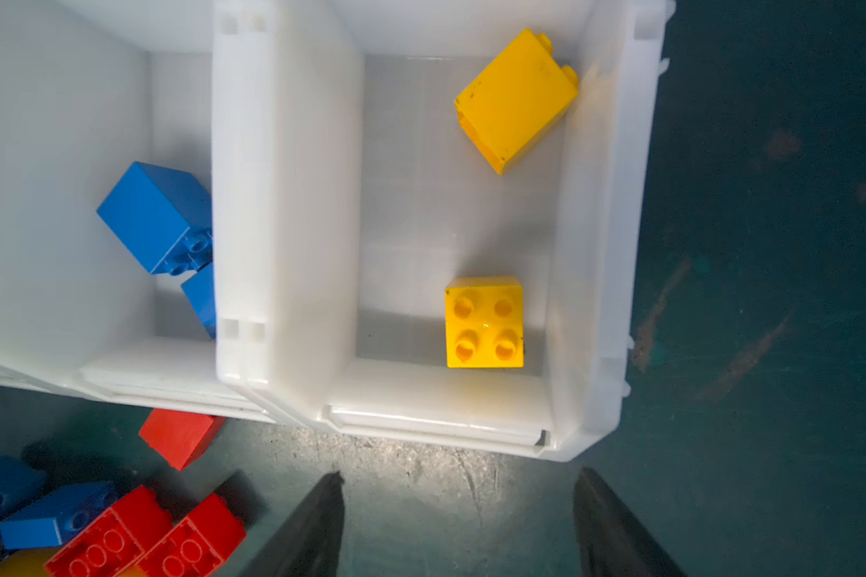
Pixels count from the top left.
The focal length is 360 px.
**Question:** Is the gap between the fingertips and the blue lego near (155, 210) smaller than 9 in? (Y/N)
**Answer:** Y

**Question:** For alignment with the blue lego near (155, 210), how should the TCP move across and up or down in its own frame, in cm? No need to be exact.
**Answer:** 13 cm left and 4 cm up

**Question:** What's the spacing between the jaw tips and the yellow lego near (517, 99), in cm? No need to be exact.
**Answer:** 13 cm

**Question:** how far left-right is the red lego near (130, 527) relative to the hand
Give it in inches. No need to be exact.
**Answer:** 7 in left

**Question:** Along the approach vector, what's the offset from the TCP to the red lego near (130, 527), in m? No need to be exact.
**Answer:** 0.07 m

